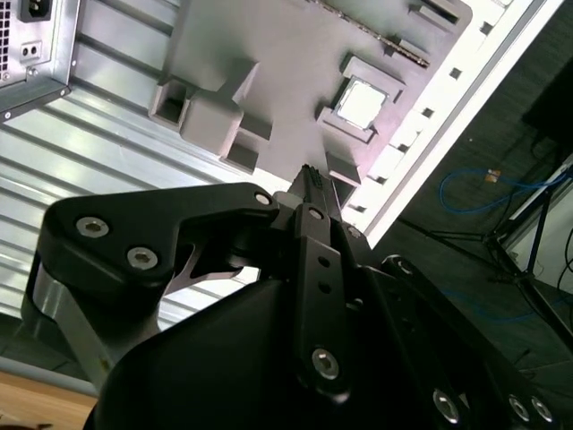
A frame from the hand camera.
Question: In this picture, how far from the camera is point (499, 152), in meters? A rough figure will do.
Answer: 1.25 meters

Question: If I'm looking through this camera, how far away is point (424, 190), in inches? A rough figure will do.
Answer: 53 inches

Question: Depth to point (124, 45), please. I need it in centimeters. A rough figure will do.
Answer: 31 centimeters

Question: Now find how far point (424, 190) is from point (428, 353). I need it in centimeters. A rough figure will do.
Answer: 136 centimeters

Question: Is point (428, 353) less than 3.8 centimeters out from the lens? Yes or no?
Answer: no

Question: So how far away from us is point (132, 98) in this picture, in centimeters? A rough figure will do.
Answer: 34 centimeters

